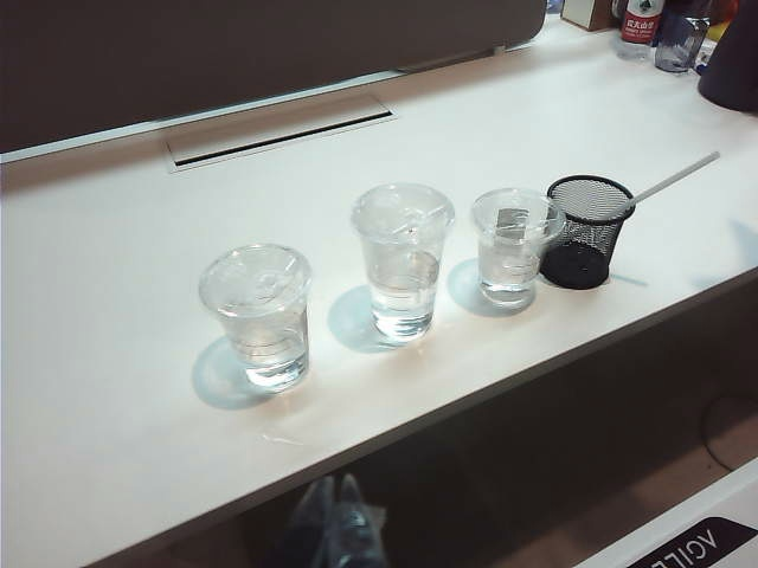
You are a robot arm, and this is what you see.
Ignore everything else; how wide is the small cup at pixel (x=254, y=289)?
~8.1 cm

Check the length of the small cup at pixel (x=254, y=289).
~13.7 cm

